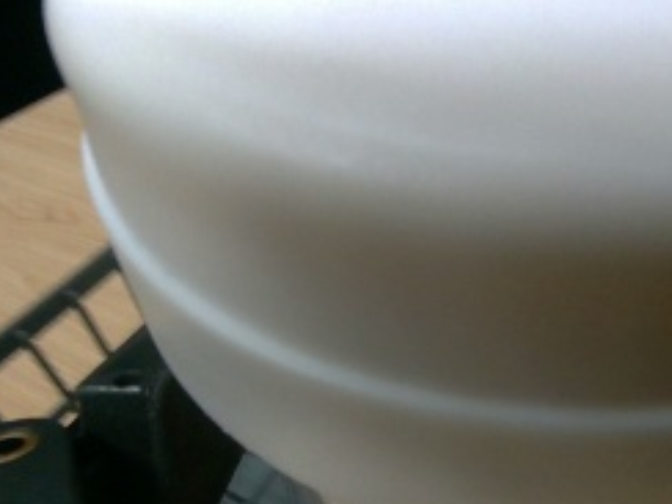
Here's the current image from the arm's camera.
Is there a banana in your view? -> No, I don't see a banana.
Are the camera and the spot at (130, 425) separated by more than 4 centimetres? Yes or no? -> yes
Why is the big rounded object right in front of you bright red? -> It's white, not red.
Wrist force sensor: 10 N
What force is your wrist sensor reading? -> 10 N
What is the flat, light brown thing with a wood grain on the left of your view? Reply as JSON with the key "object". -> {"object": "wooden surface"}
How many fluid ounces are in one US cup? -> 8 fluid ounces
